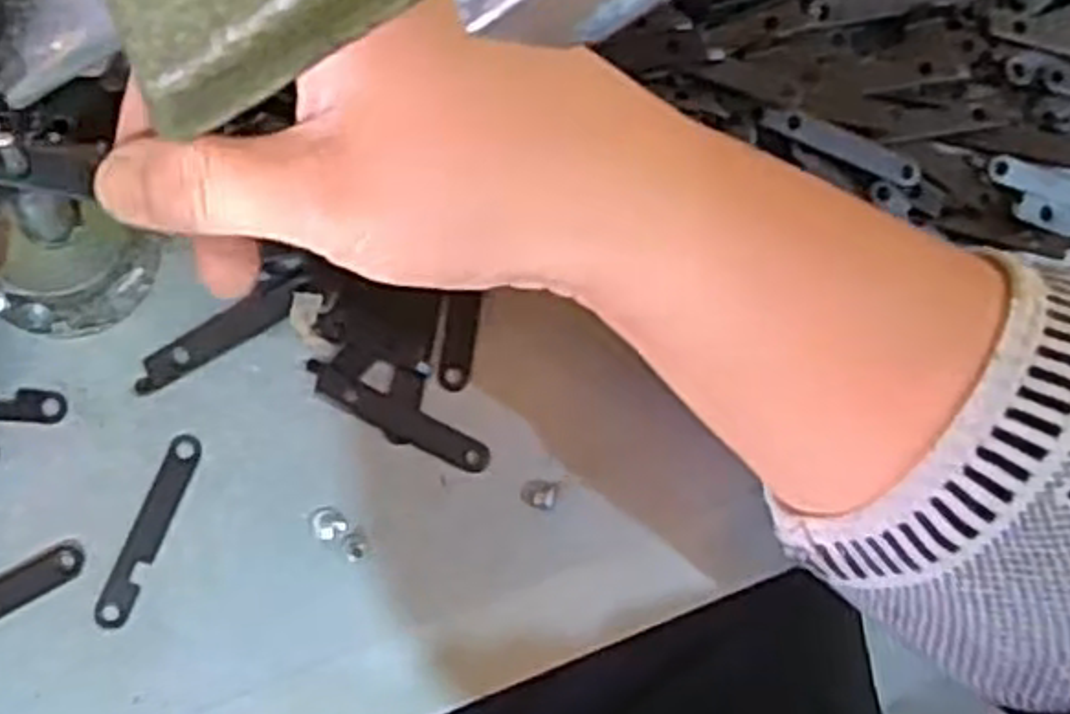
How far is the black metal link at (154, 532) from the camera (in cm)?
29.8
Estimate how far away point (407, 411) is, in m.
0.308
